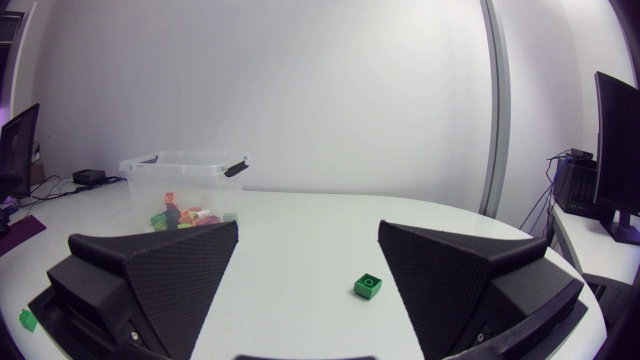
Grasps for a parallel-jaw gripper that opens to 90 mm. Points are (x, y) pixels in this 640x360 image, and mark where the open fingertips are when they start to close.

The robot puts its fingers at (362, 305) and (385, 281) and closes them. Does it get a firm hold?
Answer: Yes

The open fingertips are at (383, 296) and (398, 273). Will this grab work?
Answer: No

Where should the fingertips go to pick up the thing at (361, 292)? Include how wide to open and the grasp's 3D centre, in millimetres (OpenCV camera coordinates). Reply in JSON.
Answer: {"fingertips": [[353, 282], [382, 296]], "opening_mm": 55, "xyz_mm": [88, 189, 311]}

